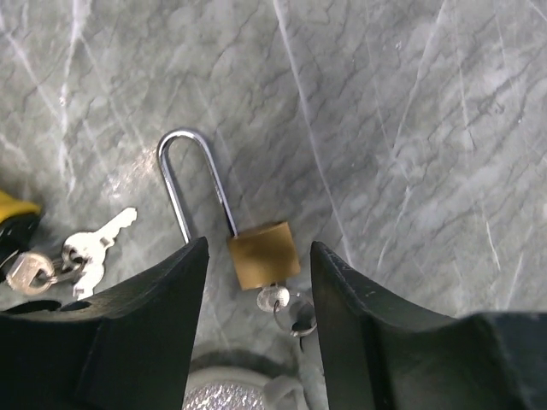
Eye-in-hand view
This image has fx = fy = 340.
<question>What is the depth value of the spot at pixel column 340, row 286?</question>
<answer>91 mm</answer>
<question>The spot at pixel column 362, row 117 is how far from the spot at pixel column 346, row 189?</question>
<answer>34 mm</answer>
<question>Is the spot at pixel column 362, row 117 more than 80 mm from where the picture was taken? True or false?</question>
<answer>true</answer>
<question>the depth at the spot at pixel column 504, row 28?</question>
<answer>151 mm</answer>
<question>The spot at pixel column 49, row 278 — depth?</question>
<answer>144 mm</answer>
